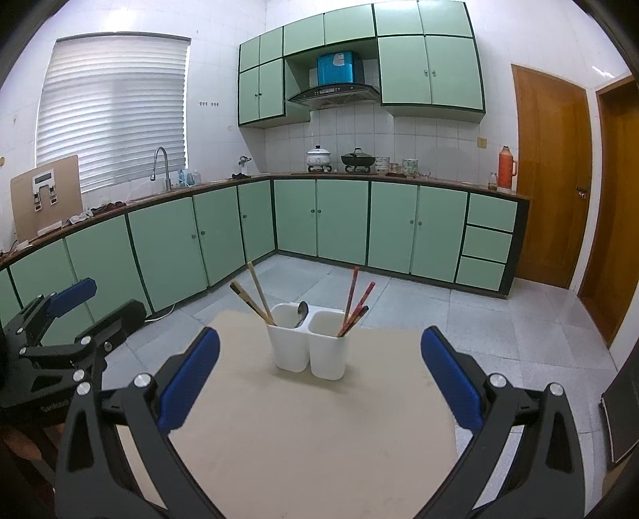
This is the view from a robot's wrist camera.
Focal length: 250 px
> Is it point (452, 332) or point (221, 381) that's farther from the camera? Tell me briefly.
point (452, 332)
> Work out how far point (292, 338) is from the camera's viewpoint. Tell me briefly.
The depth is 41.0 centimeters.
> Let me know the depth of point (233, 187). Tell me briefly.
It's about 178.2 centimeters away.
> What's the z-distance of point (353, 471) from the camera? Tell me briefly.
25.8 centimeters, roughly.
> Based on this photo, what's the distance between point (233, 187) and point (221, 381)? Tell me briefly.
Close to 166.5 centimeters.
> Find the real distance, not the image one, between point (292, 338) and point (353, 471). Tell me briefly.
Roughly 25.1 centimeters in a straight line.
